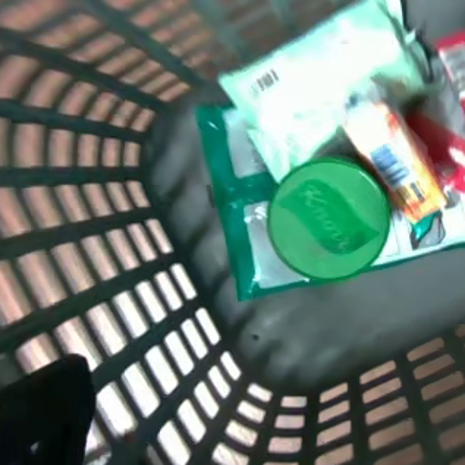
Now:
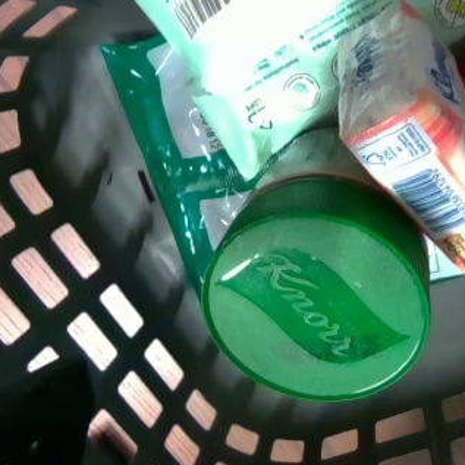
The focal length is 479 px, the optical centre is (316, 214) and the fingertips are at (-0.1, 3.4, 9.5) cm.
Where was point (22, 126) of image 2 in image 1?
[139, 155]
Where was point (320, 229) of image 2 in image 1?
[333, 169]
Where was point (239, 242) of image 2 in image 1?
[289, 181]
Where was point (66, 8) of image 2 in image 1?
[184, 84]
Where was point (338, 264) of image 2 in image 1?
[342, 189]
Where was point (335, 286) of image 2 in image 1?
[339, 203]
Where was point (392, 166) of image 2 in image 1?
[367, 139]
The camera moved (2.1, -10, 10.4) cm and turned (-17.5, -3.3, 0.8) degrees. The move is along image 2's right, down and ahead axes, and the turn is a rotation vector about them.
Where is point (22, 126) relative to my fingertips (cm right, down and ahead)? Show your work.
In image 1: (139, 155)
Lens distortion: small
Without the rotation = (139, 155) rotated by (17.5, 3.3, -0.8) degrees = (154, 1)
Disparity in x = 154 - 22 = 132 px
Pixels from centre = 154 - 316 = -162 px
Depth = (focal length · move right - pixels from centre · move ahead) / disparity = (479 · 2.1 - (-162) · 10.4) / 132 = (1005.9 - (-1684.8)) / 132 = 2690.7 / 132 = 20.4 cm
Right of the camera ≈ -12.7 cm
Down from the camera ≈ -3.8 cm
From the fingertips = (right, down, depth) - fingertips = (-12.7, -3.8, 20.4) - (-0.1, 3.4, 9.5) = (-12.6, -7.2, 10.9) cm
Between the fingers? no
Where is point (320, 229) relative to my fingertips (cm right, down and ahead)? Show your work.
In image 1: (333, 169)
Lens distortion: small
Without the rotation = (333, 169) rotated by (17.5, 3.3, -0.8) degrees = (362, 11)
Disparity in y = 11 - 229 = -218 px
Pixels from centre = 11 - 214 = -203 px
Depth = (focal length · move down - pixels from centre · move ahead) / disparity = (479 · (-10) - (-203) · 10.4) / (-218) = (-4790 - (-2111.2)) / (-218) = -2678.8 / (-218) = 12.3 cm
Right of the camera = (x - centre x) · depth / focal length = (320 - 316) · 12.3 / 479 = 0.1 cm
Down from the camera = (y - centre y) · depth / focal length = (229 - 214) · 12.3 / 479 = 0.4 cm
From the fingertips = (right, down, depth) - fingertips = (0.1, 0.4, 12.3) - (-0.1, 3.4, 9.5) = (0.2, -3.0, 2.8) cm
Between the fingers? no
